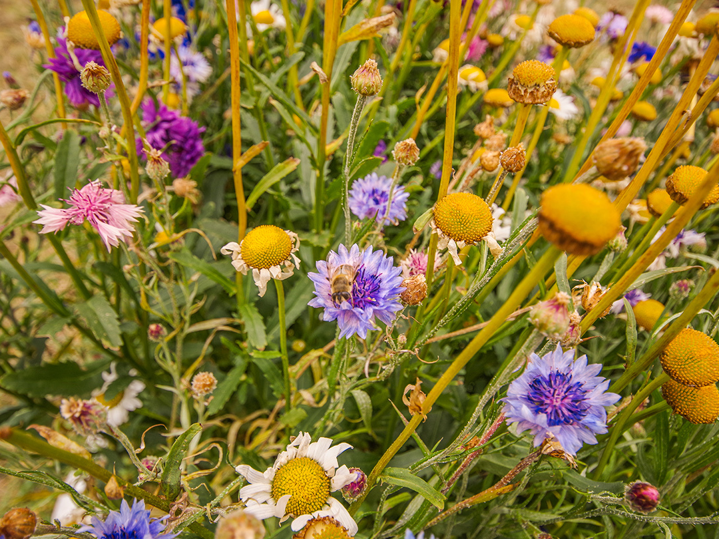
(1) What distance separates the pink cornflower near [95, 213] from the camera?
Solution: about 24.4 centimetres
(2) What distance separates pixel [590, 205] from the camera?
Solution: about 14.1 centimetres
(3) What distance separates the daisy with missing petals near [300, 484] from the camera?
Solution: about 20.9 centimetres
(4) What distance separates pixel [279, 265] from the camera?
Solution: about 23.2 centimetres
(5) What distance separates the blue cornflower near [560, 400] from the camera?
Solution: about 19.9 centimetres
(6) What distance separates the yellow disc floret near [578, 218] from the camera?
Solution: about 14.0 centimetres
